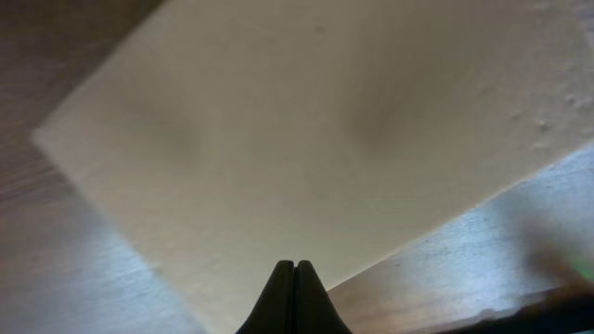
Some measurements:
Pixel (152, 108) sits 12.4 centimeters from the camera.
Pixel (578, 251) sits 31.7 centimeters from the camera.
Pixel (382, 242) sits 12.7 centimeters from the camera.
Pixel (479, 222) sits 29.3 centimeters from the camera.
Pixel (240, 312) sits 14.6 centimeters from the camera.
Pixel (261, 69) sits 11.4 centimeters from the camera.
